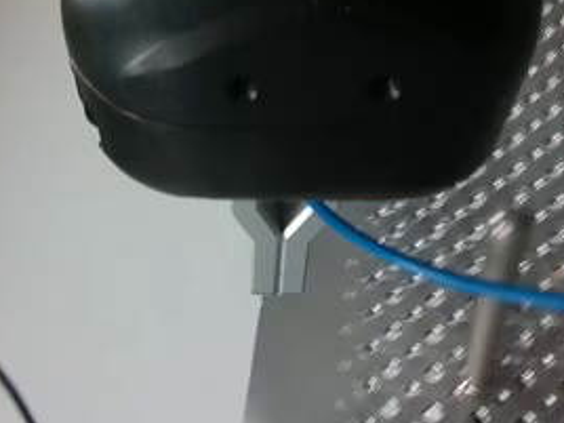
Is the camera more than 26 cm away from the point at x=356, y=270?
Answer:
Yep.
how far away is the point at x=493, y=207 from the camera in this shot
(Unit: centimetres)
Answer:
It's about 36 cm away.
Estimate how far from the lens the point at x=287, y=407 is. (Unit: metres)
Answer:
Close to 0.32 m.
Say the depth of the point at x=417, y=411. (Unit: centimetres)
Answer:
I'd estimate 31 cm.
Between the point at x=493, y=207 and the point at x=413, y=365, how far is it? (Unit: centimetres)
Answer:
About 10 cm.
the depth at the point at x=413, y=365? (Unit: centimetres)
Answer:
I'd say 32 cm.
